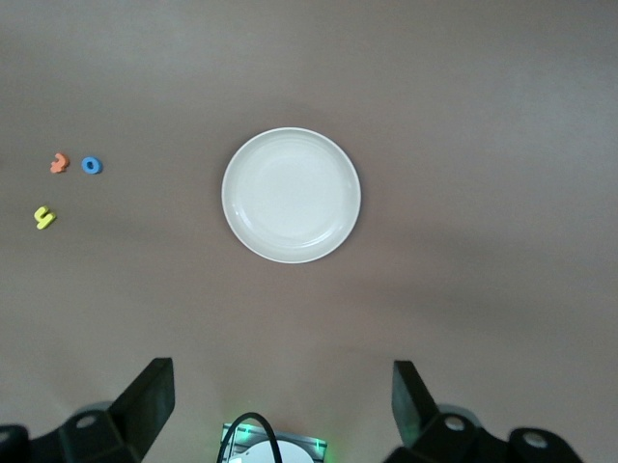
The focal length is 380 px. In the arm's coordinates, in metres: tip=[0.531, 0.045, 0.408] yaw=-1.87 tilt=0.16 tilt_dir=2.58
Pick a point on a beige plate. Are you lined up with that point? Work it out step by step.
Beige plate: pixel (290, 194)
Going straight down, the gripper lands at: (312, 200)
Offset right in the image ≈ -0.032 m
Offset up in the image ≈ 0.009 m
Image right, in the arm's axes = (cos(yaw), sin(yaw)) = (cos(-1.87), sin(-1.87)) = (-0.295, -0.956)
Image up, in the arm's axes = (-sin(yaw), cos(yaw)) = (0.956, -0.295)
Move = offset right × image right + offset up × image up = -0.032 × (-0.295, -0.956) + 0.009 × (0.956, -0.295) = (0.018, 0.028) m
Goal = tip + move = (0.531, 0.045) + (0.018, 0.028) = (0.549, 0.073) m
Distance to move = √(0.018² + 0.028²) = 0.033 m
Lined up (within 0.02 m)? 0.033 ≥ 0.02, so no
